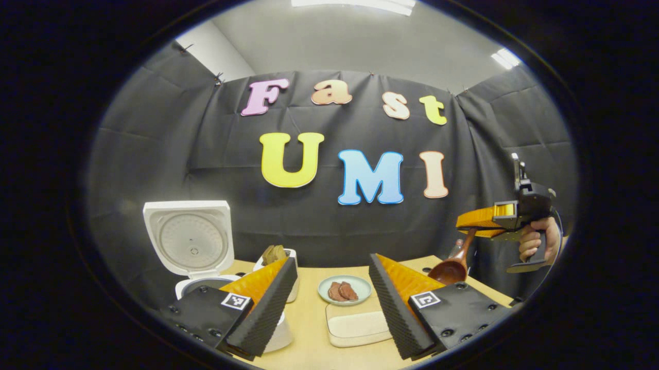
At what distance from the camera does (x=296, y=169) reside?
2.828ft

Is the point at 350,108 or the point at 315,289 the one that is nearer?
the point at 315,289

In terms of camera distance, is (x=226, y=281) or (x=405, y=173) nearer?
(x=226, y=281)

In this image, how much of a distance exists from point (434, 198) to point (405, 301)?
980mm

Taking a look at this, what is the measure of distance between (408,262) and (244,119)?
4.604 feet

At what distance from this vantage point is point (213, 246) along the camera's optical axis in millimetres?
365

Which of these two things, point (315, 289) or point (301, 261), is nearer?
point (315, 289)

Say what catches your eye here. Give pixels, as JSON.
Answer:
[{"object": "open rice cooker", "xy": [191, 245]}, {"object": "wooden spoon", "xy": [453, 264]}]

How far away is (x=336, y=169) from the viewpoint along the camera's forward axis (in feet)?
2.82

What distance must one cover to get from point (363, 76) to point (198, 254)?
1389 mm

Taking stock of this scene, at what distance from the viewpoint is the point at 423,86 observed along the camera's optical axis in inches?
34.84

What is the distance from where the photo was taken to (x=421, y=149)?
0.86 metres

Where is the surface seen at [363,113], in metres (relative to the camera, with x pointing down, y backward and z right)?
(-0.503, -0.876, 0.201)

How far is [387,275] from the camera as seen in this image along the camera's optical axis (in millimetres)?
104

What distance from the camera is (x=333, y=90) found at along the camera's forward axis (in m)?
0.88

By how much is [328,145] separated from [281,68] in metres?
2.41

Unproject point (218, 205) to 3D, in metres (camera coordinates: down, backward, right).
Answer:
(0.055, -0.354, -0.289)

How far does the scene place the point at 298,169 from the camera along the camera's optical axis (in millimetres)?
863
